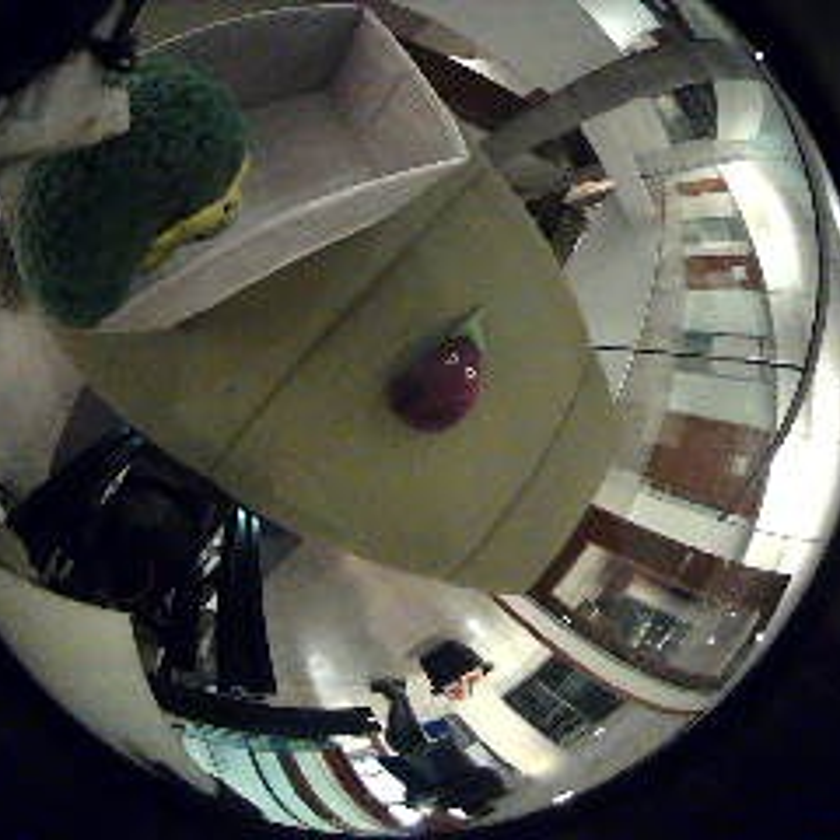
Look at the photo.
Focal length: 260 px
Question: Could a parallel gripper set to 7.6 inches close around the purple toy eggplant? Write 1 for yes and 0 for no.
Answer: 1

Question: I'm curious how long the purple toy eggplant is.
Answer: Around 5.2 inches.

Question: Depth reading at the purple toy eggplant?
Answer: Around 12.0 inches.

